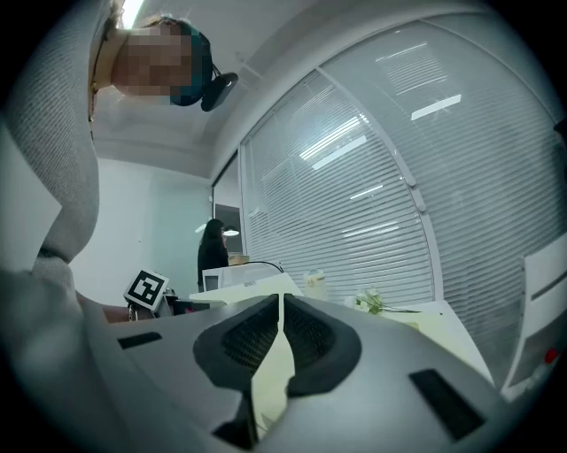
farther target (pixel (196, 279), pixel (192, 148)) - Pixel (192, 148).
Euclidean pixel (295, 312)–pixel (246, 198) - 114 cm.
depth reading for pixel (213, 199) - 182 cm.
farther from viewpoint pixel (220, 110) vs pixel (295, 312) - Pixel (220, 110).
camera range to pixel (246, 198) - 114 cm.
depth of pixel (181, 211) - 148 cm.
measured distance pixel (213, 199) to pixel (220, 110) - 149 cm.
